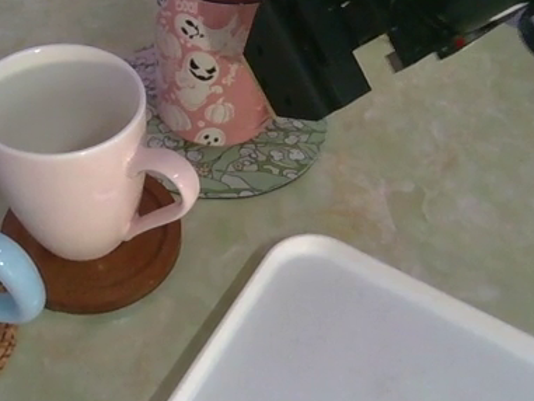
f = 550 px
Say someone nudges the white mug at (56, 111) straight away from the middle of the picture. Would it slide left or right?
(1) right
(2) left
2
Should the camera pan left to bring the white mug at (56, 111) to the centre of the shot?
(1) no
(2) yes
2
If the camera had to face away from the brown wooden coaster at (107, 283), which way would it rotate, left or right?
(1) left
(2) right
2
